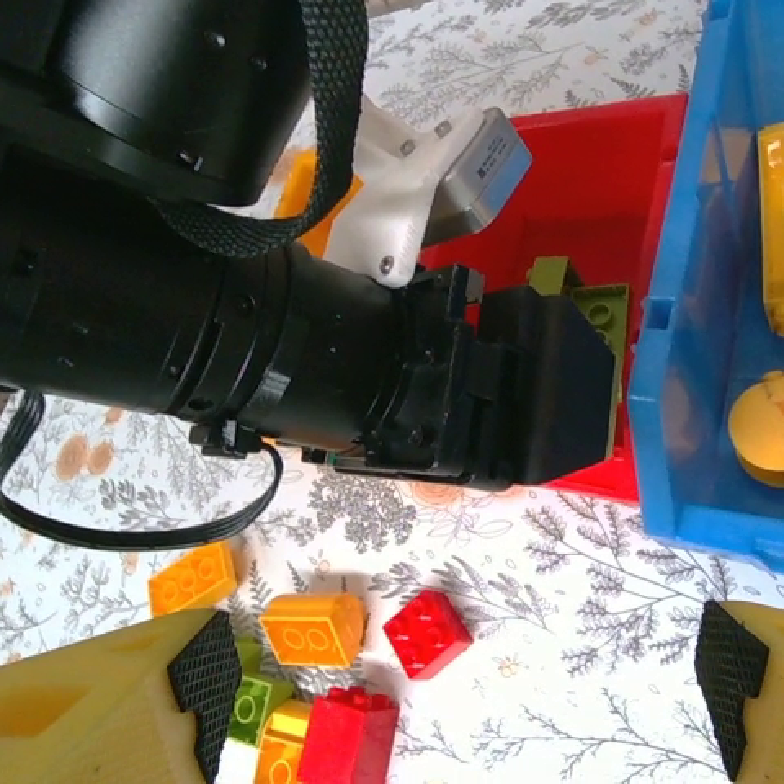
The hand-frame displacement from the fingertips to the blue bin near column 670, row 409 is 72 mm to the right, 26 mm down and 124 mm forward.
